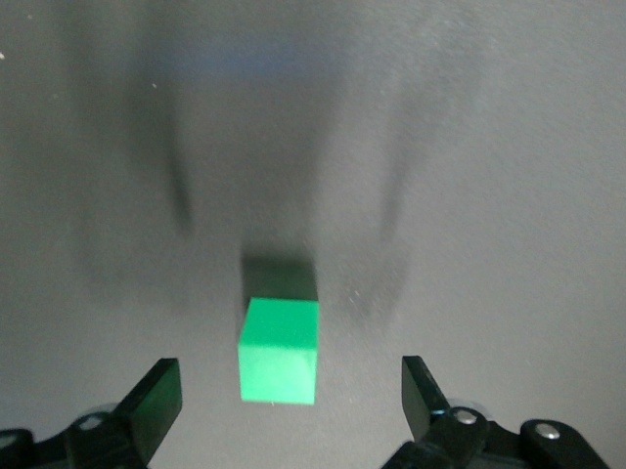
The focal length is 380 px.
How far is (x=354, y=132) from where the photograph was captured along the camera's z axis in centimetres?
15.3

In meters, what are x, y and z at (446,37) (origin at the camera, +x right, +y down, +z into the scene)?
(0.047, -0.073, 0.136)

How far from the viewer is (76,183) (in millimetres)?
166

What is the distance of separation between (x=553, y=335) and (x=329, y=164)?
0.15 m

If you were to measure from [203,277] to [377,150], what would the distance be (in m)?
0.10

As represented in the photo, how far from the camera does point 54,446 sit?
103 mm

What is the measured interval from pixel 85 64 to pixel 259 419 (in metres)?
0.21

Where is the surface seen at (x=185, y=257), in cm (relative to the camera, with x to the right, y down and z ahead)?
(-6.3, 0.9, 18.2)

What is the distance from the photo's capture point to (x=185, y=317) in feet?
0.65

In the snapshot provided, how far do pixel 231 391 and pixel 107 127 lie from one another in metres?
0.16

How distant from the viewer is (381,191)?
0.537ft

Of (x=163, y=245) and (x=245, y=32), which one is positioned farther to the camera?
(x=163, y=245)

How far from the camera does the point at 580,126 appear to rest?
5.86 inches

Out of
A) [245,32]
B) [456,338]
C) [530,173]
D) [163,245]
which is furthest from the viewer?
[456,338]

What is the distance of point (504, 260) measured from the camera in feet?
0.58

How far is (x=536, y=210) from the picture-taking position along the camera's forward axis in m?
0.17

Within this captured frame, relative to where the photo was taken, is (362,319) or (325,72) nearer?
(325,72)

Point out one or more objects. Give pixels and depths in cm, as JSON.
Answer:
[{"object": "green cube", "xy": [281, 351], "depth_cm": 16.4}]
